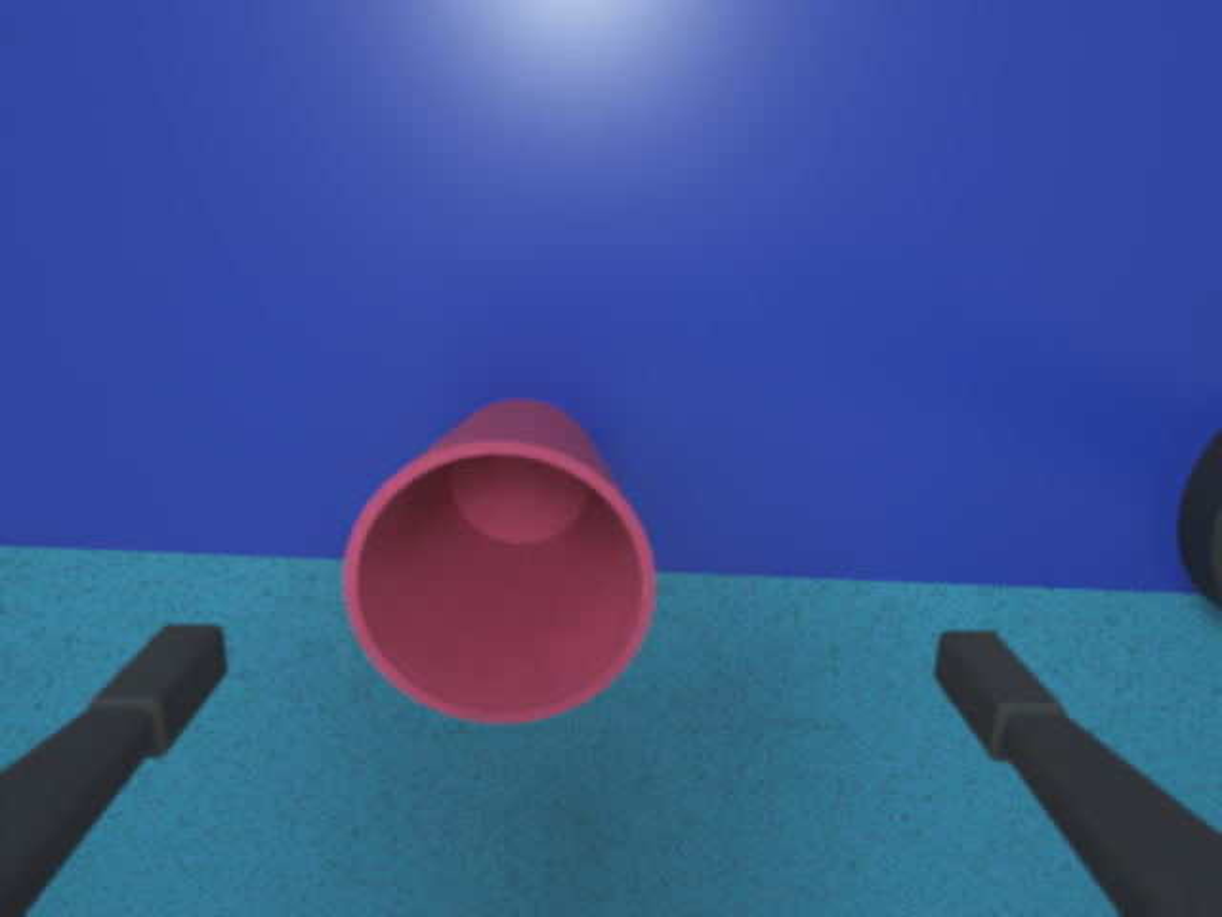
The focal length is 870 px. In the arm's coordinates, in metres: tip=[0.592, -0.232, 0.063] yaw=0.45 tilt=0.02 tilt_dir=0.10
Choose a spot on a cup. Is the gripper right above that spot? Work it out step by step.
Cup: pixel (501, 570)
Where the gripper would land: (580, 462)
Error right in the image: about -0.023 m
Error up in the image: about -0.045 m
Image right, in the arm's axes = (cos(yaw), sin(yaw)) = (cos(0.45), sin(0.45)) = (0.900, 0.435)
Image up, in the arm's axes = (-sin(yaw), cos(yaw)) = (-0.435, 0.900)
Move = error right * image right + error up * image up = -0.023 * (0.900, 0.435) + (-0.045) * (-0.435, 0.900) = (-0.001, -0.051) m
New position = tip + move = (0.592, -0.232) + (-0.001, -0.051) = (0.591, -0.283) m
Distance to move = sqrt((-0.001)^2 + (-0.051)^2) = 0.051 m
Lined up (within 0.02 m)? 0.051 >= 0.02, so no
